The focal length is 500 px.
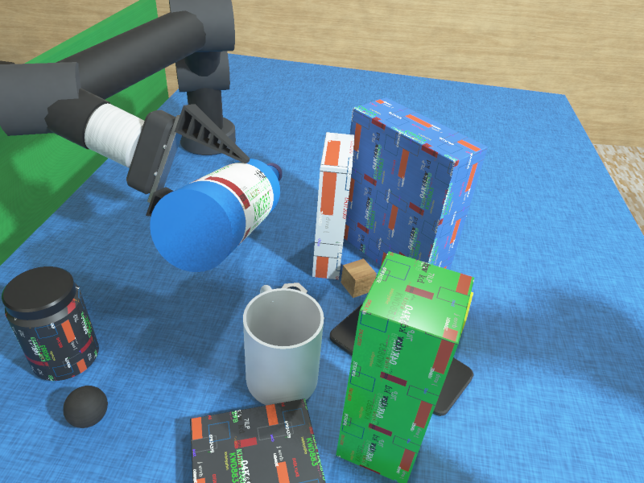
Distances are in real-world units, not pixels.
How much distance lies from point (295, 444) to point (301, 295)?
0.474ft

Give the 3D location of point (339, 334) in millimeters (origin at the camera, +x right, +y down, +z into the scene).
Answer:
(21, 111, 597)

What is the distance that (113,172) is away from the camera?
85.1cm

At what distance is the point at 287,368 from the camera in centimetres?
48.2

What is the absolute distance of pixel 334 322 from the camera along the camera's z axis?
622mm

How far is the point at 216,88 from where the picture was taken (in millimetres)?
864

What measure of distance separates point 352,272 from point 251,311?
180 mm

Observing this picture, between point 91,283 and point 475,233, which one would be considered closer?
point 91,283

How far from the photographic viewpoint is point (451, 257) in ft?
2.205

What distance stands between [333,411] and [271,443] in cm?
8.1

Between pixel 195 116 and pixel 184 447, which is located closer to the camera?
pixel 184 447

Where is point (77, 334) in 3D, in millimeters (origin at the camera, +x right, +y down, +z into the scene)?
(-249, 95, 509)

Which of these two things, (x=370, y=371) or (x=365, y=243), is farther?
(x=365, y=243)

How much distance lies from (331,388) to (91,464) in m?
0.245

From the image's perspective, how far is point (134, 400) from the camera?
52.0 centimetres

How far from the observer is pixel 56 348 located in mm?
498

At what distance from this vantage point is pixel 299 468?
45.5 cm
